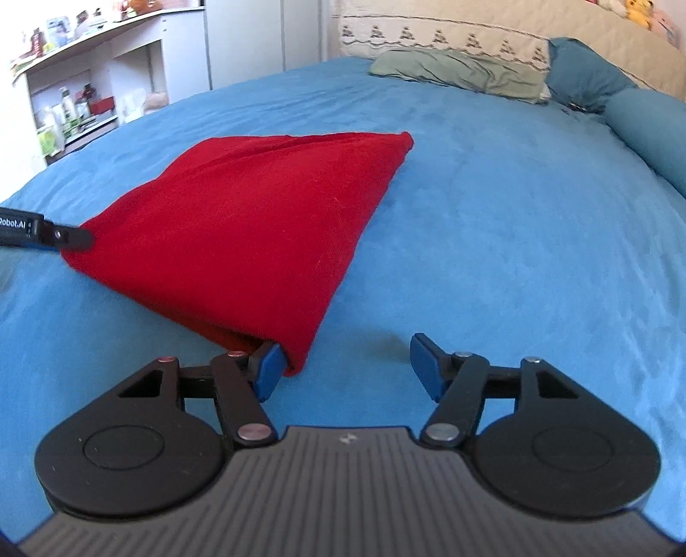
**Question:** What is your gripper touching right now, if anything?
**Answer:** A red cloth

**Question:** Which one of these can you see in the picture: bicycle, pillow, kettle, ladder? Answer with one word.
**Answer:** Pillow

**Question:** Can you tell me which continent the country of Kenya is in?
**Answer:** Kenya is in Africa.

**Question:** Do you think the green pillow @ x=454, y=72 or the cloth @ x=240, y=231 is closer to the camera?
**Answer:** The cloth.

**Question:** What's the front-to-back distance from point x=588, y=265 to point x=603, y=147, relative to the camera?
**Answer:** 34.4 cm.

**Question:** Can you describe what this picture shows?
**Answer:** A folded red cloth is held up at its corners by a black gripper with blue fingertips and another black gripper arm, above a bed with a blue sheet and pillows at the far end.

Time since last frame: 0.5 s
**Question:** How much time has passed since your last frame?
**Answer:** 0.5 seconds

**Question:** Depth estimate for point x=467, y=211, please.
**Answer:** 23.1 cm.

